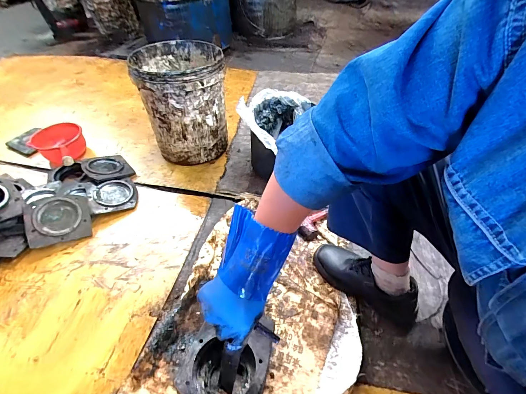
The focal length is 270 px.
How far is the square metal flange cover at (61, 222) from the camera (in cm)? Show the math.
Opposite edges: (23, 221), (91, 221)
True size ≈ 21.0 cm
Size in pixels = 91 − 23 = 68 px
Depth = focal length × true size / size in pixels = 270 × 21.0 / 68 = 83.4 cm
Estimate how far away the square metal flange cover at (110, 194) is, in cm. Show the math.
Opposite edges: (88, 200), (137, 192)
True size ≈ 17.1 cm
Size in pixels = √((137 − 88)² + (200 − 192)²) = 50 px
Depth = focal length × true size / size in pixels = 270 × 17.1 / 50 = 92.3 cm
